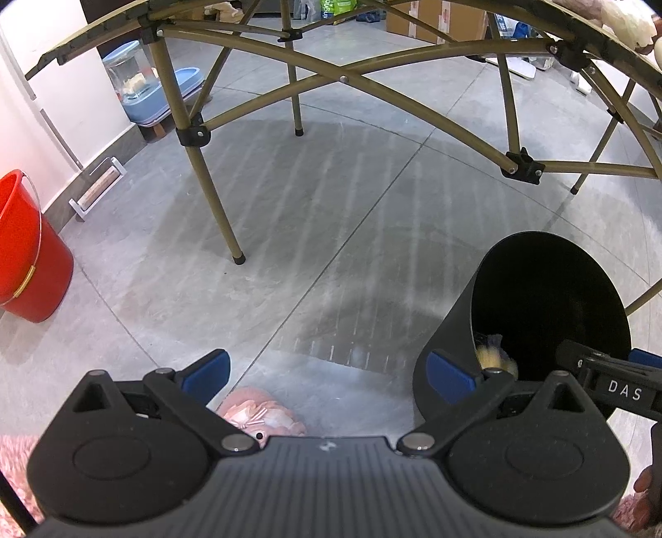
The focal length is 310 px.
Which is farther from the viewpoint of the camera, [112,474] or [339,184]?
[339,184]

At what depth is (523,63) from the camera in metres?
1.13

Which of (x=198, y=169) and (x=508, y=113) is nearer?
(x=508, y=113)

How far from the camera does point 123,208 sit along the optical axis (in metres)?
0.69

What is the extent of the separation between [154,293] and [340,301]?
14.99 inches

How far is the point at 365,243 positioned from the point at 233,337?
305mm

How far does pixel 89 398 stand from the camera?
0.226ft

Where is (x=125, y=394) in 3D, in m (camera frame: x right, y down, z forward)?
(-0.065, 0.037, 0.077)

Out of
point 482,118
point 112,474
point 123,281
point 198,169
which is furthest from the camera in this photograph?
point 482,118

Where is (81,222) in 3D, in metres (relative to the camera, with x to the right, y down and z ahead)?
(-0.737, -0.160, 0.684)

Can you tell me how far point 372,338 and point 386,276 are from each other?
12.2 centimetres

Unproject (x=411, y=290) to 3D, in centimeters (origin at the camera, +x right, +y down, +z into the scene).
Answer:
(14.6, 2.4, 54.8)

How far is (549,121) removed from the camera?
863 millimetres

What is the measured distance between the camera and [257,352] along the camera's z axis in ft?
1.65

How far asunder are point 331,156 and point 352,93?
0.36 metres

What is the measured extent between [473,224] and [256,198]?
48.5 centimetres

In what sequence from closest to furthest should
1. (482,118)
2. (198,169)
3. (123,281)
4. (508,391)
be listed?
1. (508,391)
2. (198,169)
3. (123,281)
4. (482,118)

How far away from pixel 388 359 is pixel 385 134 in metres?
0.60

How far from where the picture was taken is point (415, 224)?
62.0 centimetres

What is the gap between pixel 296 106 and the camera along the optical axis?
2.286 feet

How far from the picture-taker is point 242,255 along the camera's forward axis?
22.65 inches

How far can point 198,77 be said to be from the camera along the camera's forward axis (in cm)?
84.7

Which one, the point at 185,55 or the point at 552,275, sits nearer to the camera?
the point at 552,275
